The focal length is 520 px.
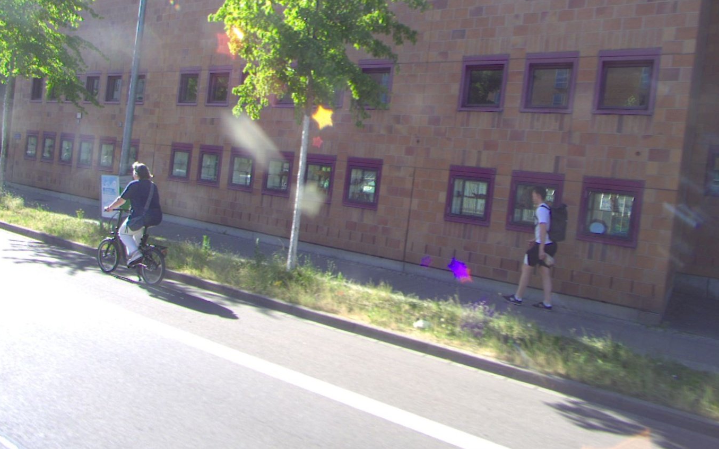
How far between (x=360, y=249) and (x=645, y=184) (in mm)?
5417

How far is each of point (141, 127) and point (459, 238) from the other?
10310 millimetres

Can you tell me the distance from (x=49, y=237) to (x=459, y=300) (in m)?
7.99

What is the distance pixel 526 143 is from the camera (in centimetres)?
904

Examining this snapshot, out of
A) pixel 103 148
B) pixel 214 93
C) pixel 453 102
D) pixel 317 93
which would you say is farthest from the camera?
pixel 103 148

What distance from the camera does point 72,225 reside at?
39.4 feet

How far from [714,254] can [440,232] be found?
5.68 m

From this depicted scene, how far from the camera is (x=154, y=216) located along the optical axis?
7.39 metres

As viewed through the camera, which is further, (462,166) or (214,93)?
(214,93)

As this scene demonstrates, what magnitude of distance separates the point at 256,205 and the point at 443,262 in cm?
506

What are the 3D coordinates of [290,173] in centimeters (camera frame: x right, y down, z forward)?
(-158, -113, 1202)

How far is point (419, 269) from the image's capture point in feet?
33.4

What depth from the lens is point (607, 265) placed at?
8.31 meters

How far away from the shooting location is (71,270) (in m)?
7.96

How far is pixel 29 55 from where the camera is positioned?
1351 centimetres

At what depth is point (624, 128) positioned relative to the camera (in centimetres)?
820

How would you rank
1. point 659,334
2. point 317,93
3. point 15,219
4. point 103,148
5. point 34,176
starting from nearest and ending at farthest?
1. point 659,334
2. point 317,93
3. point 15,219
4. point 103,148
5. point 34,176

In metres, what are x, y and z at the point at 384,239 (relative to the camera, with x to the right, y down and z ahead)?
(0.51, 0.29, 10.65)

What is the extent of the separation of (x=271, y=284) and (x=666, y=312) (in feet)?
22.0

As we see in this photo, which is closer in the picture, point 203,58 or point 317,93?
point 317,93

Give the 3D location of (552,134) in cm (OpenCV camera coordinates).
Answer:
(329, -146, 880)

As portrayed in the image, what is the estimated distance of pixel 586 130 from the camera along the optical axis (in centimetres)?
850

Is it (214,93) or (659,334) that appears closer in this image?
(659,334)
